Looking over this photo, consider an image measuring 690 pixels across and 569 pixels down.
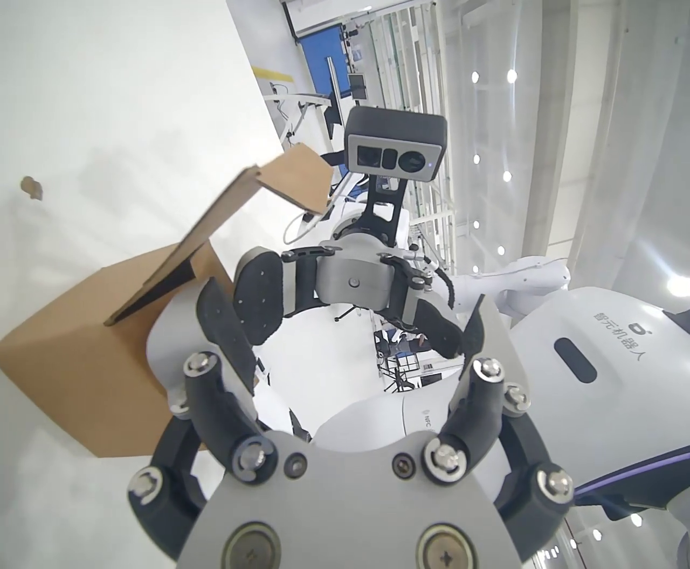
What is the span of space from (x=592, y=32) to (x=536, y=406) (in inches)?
213.74

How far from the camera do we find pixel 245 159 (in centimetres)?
40.9

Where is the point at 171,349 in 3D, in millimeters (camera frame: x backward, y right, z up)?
(-79, -57, -21)

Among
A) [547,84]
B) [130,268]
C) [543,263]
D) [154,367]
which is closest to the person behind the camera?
[154,367]

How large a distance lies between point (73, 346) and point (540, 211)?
22.197 feet

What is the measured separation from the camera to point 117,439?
4.73 inches

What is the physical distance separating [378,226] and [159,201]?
200mm

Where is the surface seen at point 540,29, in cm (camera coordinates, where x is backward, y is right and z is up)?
(-349.1, 289.2, 393.9)

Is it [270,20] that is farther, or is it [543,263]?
[270,20]

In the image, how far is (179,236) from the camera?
0.235 meters

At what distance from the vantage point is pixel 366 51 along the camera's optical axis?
5125mm

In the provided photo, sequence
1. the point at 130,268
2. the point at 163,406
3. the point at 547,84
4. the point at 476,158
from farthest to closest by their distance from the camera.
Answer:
1. the point at 476,158
2. the point at 547,84
3. the point at 130,268
4. the point at 163,406

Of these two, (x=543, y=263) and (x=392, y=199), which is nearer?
(x=392, y=199)

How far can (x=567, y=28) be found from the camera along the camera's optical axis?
10.390 ft

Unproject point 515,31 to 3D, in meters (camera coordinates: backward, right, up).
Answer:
(-3.778, 2.657, 4.135)

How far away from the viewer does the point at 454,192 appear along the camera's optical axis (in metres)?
6.233

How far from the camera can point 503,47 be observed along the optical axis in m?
4.154

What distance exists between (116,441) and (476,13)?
6818 millimetres

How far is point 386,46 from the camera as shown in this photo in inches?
198.75

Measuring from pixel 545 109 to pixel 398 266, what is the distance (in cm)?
608.2

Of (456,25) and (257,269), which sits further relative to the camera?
(456,25)

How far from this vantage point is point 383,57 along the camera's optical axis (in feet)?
16.914

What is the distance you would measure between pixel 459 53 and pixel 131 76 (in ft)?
22.358
